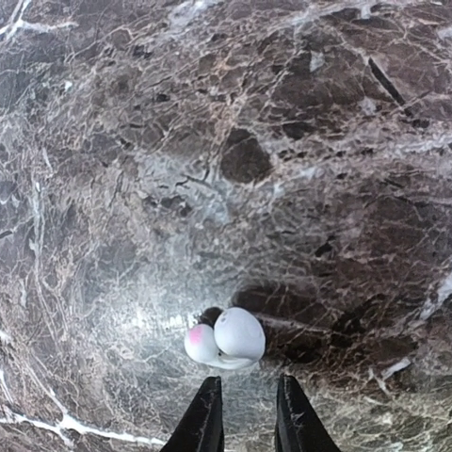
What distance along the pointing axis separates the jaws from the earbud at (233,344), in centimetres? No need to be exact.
roughly 1 centimetre
